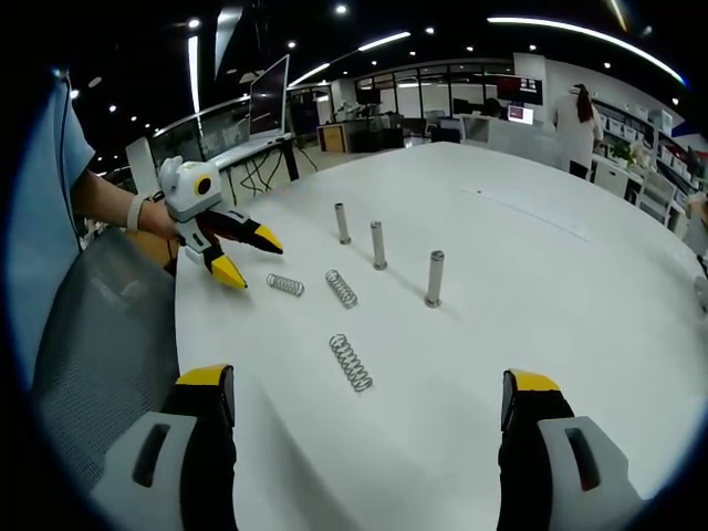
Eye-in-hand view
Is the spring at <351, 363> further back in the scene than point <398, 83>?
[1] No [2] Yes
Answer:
1
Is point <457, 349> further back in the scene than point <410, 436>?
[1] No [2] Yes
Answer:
2
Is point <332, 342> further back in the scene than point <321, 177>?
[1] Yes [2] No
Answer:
2
